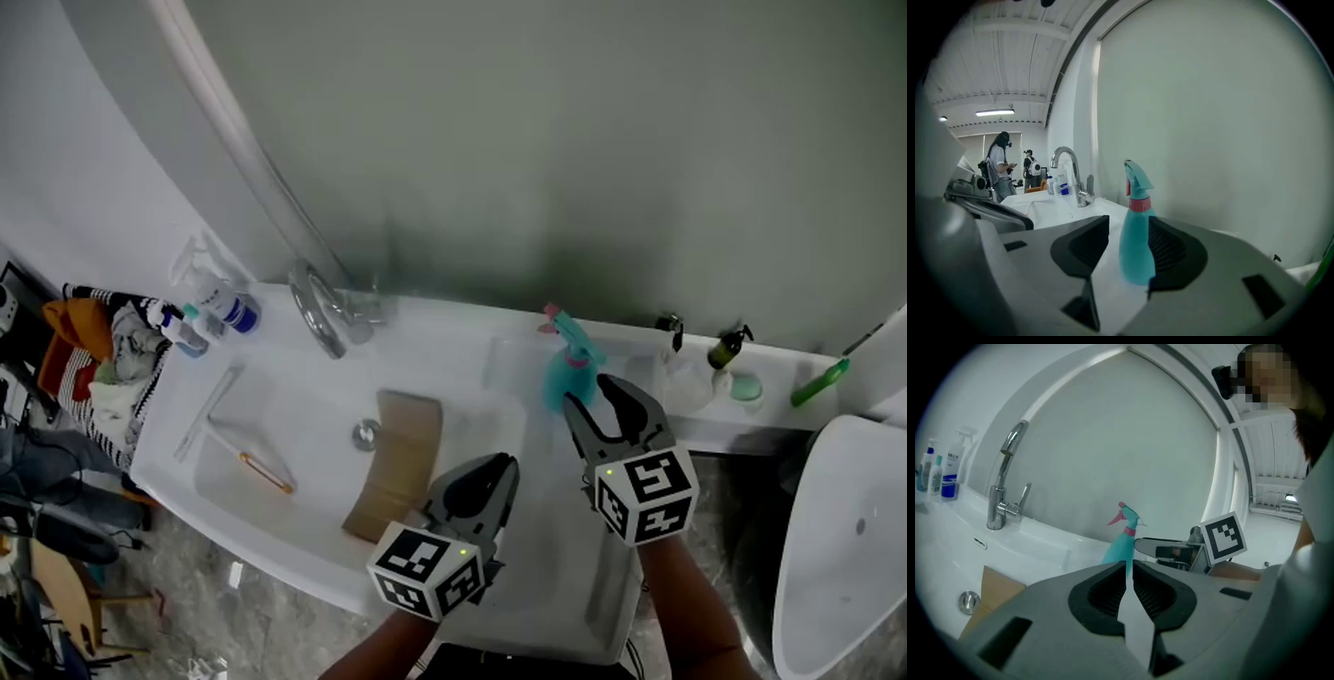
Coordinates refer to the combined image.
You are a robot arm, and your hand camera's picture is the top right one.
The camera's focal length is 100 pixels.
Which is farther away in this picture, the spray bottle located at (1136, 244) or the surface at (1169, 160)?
The surface at (1169, 160)
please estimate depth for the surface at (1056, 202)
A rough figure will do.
548 mm
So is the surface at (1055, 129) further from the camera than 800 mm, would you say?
Yes
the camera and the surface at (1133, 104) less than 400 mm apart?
No
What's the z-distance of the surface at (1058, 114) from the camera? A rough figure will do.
1104 mm
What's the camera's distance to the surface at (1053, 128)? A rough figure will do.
1495 mm
